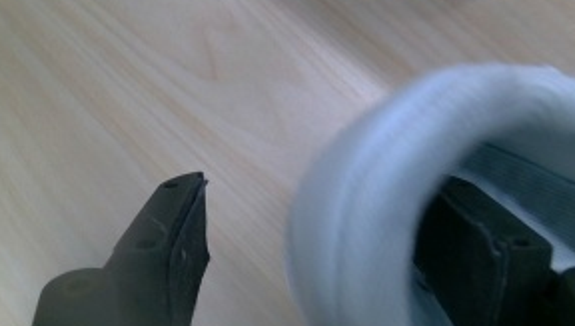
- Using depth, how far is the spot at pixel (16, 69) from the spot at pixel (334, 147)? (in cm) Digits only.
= 15.1
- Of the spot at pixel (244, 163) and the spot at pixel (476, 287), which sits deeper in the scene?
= spot at pixel (244, 163)
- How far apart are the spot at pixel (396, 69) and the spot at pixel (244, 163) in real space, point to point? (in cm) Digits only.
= 6.8
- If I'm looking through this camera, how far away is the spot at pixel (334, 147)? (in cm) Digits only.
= 15.7
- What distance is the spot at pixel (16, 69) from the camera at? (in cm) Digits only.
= 19.5
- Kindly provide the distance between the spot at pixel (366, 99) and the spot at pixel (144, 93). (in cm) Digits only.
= 9.2
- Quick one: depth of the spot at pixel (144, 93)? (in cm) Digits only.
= 18.2
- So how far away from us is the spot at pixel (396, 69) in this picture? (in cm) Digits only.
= 16.7
